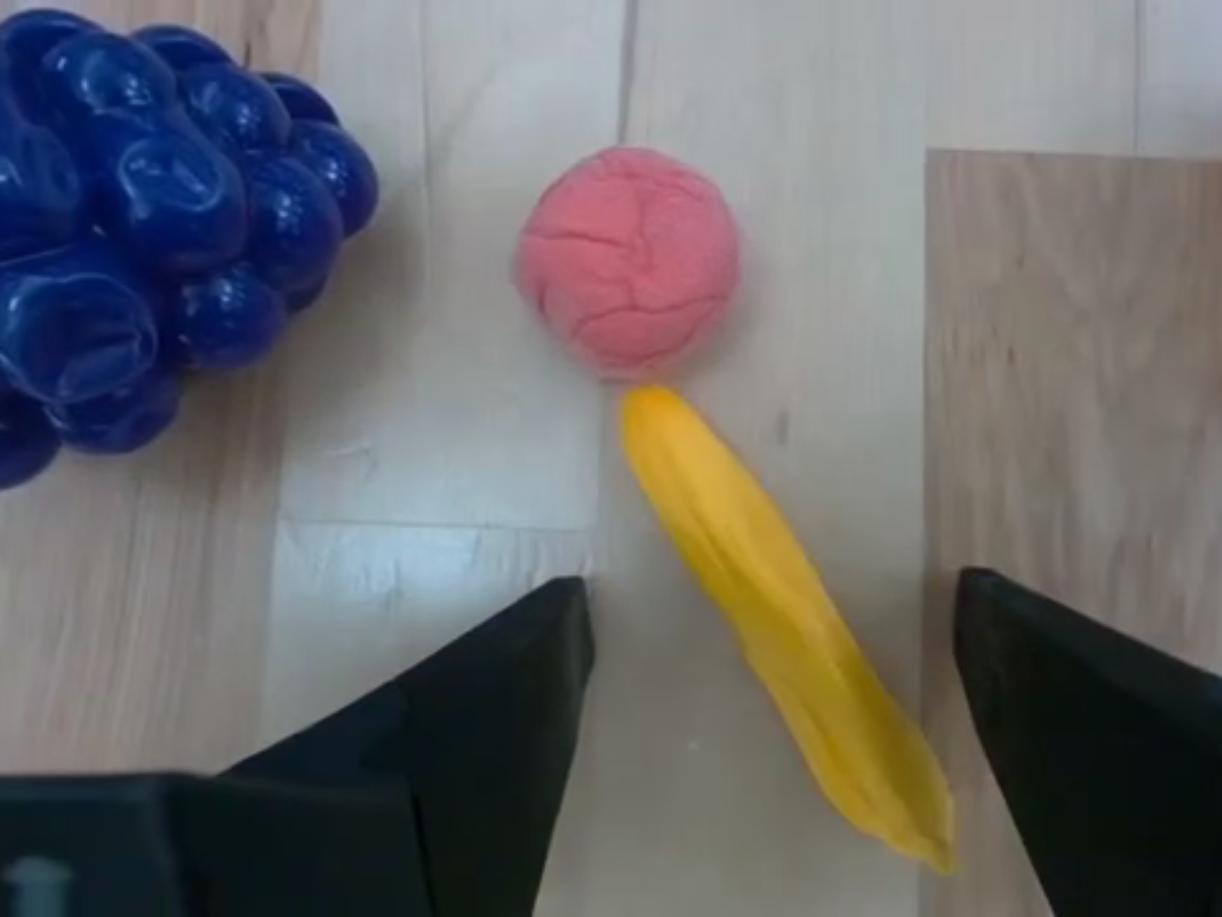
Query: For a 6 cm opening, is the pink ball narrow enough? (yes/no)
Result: Yes
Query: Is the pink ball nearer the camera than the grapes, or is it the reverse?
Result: Looks like the grapes.
